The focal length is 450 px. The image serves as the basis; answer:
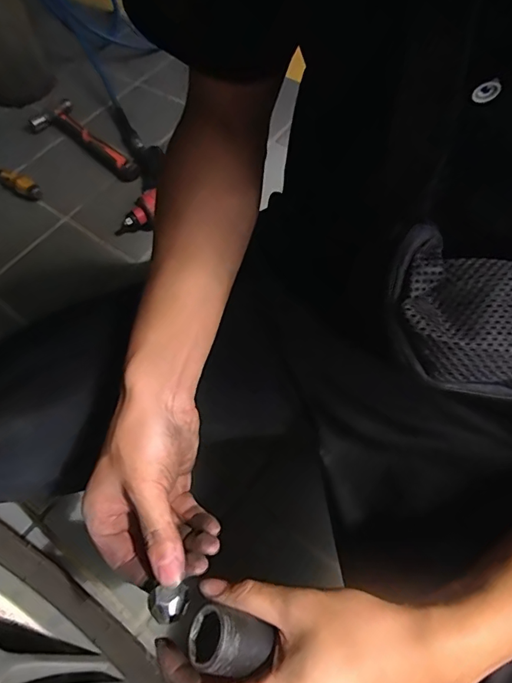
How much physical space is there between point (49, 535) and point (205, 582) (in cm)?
45.7

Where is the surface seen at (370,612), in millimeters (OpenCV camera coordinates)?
(59, 141, 233)

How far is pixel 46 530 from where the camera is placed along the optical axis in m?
0.622

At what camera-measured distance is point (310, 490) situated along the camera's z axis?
0.614 m

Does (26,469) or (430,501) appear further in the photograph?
(26,469)

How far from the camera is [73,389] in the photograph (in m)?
0.378

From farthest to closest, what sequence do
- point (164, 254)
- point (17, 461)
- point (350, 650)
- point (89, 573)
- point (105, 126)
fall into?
point (105, 126) > point (89, 573) > point (17, 461) > point (164, 254) > point (350, 650)

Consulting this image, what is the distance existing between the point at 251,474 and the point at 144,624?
0.764 feet

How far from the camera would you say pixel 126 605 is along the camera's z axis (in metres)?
0.582

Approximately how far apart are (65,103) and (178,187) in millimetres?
916

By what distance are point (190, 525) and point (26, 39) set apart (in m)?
1.298

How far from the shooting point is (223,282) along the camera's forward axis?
350 millimetres

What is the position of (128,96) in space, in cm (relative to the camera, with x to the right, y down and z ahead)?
(-30.4, -58.3, 109.3)

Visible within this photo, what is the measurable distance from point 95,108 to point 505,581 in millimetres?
1186

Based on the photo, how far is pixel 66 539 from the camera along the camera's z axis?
63.4cm

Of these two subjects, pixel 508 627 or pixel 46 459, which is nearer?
pixel 508 627

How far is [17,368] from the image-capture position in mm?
381

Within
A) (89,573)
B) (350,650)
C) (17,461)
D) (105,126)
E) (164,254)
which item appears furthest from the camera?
(105,126)

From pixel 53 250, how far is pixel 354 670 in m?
0.884

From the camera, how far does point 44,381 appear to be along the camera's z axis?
0.378m

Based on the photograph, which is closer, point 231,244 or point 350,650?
point 350,650

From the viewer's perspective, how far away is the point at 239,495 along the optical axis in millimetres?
651

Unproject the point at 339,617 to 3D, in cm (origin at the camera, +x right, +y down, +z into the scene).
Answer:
(4.3, 14.3, 23.3)
